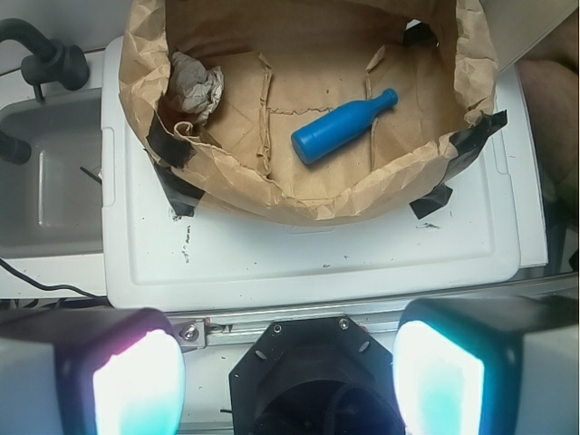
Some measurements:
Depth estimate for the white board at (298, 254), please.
Its depth is about 290 millimetres.

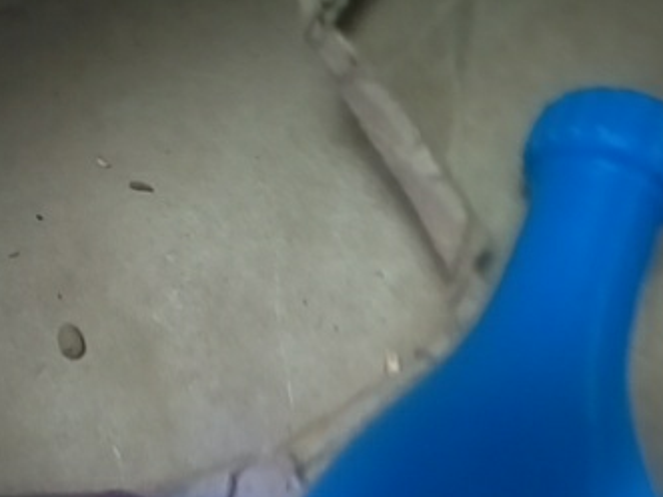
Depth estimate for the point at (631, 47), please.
Its depth is about 79 millimetres.

